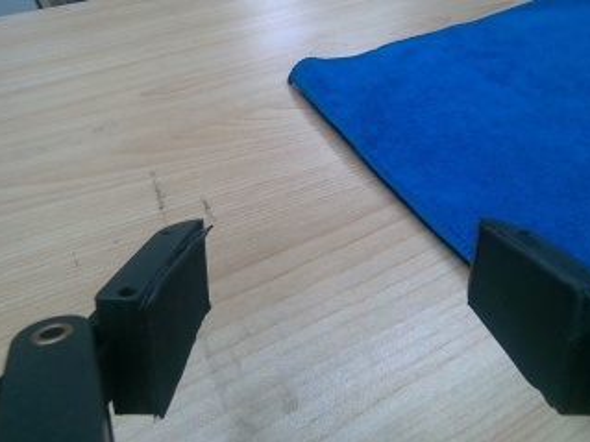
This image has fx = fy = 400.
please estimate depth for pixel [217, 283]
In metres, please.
0.172
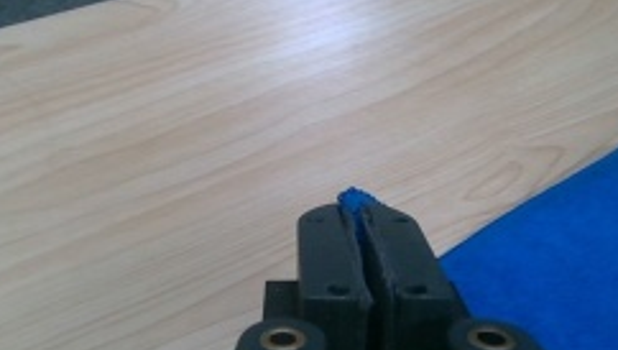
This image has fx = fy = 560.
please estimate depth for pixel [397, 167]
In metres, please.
0.245
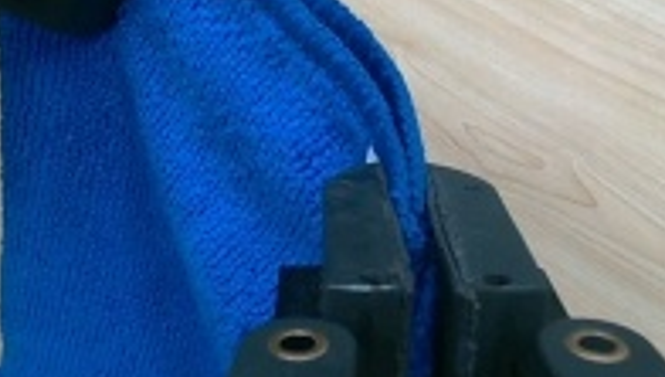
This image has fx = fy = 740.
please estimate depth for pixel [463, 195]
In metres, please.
0.098
